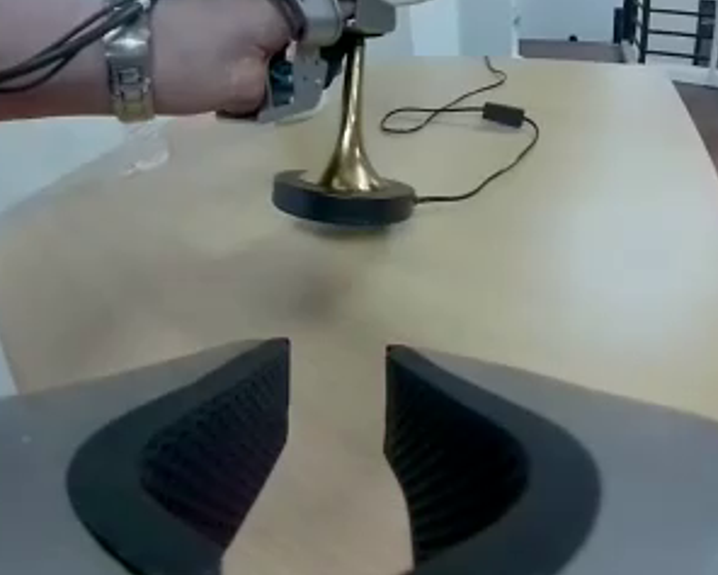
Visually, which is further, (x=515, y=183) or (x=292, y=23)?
(x=515, y=183)

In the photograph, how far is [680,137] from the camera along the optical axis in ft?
1.28

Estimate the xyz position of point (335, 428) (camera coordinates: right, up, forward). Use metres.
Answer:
(-0.014, -0.091, 0.242)

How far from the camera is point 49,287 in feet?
1.20

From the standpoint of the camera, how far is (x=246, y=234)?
0.40m

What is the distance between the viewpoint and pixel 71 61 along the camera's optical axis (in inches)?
5.08

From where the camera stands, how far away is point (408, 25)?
1056mm

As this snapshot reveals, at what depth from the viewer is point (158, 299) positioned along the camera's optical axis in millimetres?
339

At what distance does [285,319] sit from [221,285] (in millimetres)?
83

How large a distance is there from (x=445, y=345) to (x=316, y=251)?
158mm

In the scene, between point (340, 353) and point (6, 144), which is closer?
point (340, 353)

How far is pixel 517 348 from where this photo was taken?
0.26 m

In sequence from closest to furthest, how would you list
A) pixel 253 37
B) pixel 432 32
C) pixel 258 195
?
pixel 253 37, pixel 258 195, pixel 432 32

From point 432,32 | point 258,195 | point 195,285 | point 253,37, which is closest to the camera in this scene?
point 253,37

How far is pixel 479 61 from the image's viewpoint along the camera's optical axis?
722 millimetres

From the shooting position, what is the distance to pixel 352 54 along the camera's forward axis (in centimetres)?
26.5

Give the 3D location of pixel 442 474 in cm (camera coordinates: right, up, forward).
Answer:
(2.1, -4.9, 9.5)

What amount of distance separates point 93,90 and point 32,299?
339mm

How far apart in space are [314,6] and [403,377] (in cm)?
21.4

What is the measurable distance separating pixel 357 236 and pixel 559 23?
18.445ft

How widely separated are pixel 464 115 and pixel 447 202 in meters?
0.24

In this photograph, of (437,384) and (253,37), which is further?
(253,37)

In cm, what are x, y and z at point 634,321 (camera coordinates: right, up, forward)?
(20.3, -3.7, 24.9)
